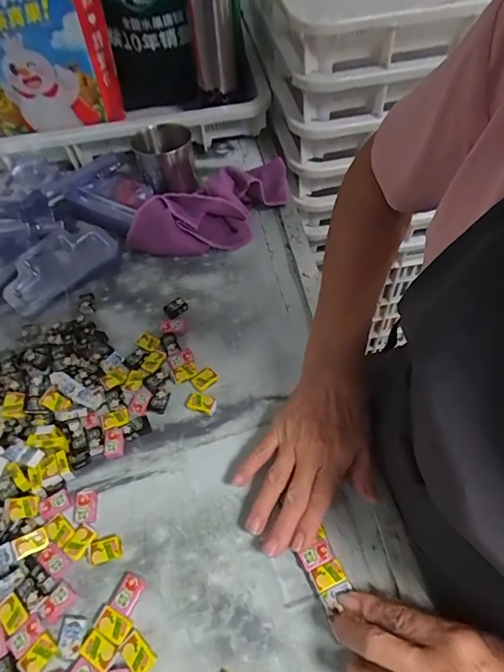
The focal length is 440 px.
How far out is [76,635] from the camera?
1.080ft

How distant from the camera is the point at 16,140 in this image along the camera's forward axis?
2.222ft

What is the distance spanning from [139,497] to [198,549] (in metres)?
0.07

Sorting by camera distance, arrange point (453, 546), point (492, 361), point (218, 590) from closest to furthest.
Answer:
point (492, 361), point (453, 546), point (218, 590)

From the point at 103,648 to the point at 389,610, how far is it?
0.21 meters

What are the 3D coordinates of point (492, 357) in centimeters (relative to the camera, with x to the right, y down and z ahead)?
(13.1, 1.2, 23.8)

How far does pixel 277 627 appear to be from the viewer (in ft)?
1.09

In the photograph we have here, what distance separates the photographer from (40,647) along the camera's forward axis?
32.7 centimetres

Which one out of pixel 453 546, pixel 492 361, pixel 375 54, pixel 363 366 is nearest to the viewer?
pixel 492 361

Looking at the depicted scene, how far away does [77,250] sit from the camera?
55.4 centimetres

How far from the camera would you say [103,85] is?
0.59 metres

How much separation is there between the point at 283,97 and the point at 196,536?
60.0 cm

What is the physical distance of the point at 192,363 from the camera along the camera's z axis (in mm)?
468

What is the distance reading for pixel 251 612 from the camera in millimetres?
339

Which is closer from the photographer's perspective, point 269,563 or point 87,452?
point 269,563

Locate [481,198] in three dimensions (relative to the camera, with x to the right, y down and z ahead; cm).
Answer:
(14.3, -8.6, 27.1)

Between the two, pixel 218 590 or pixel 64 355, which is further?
pixel 64 355

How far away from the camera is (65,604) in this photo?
344mm

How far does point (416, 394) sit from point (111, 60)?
0.60 m

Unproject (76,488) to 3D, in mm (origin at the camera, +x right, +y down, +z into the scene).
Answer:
(-161, 140, 401)

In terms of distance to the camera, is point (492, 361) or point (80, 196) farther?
point (80, 196)

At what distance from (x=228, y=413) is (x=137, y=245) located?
0.27 meters

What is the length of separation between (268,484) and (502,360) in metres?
0.21
